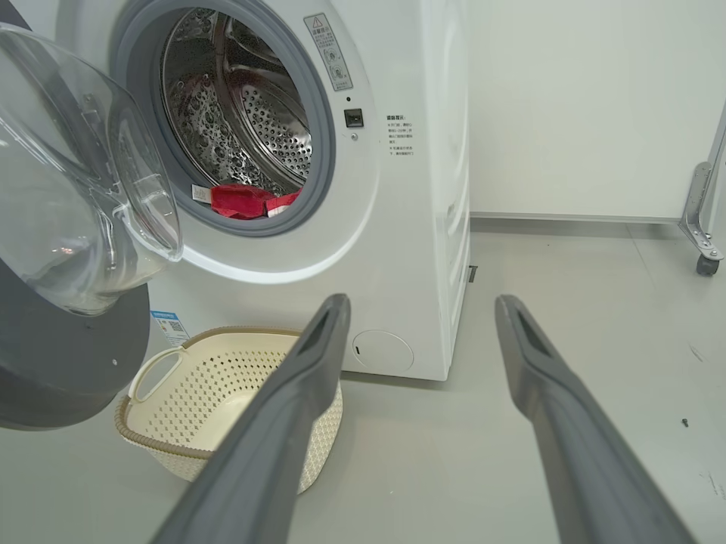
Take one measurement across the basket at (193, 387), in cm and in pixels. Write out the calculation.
Actual span: about 24.2 cm
Endpoints: (148, 449), (238, 327)
Span in the image = sqrt((238 - 148)^2 + (449 - 327)^2) = 152 px
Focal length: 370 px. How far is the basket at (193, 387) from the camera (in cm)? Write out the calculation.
Distance = focal length * actual span / span in the image = 370 * 24.2 / 152 = 58.9 cm
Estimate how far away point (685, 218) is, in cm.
98.8
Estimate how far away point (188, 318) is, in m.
0.718
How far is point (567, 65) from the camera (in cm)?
89.1
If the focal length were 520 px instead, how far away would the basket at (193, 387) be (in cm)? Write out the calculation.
Distance = focal length * actual span / span in the image = 520 * 24.2 / 152 = 82.8 cm
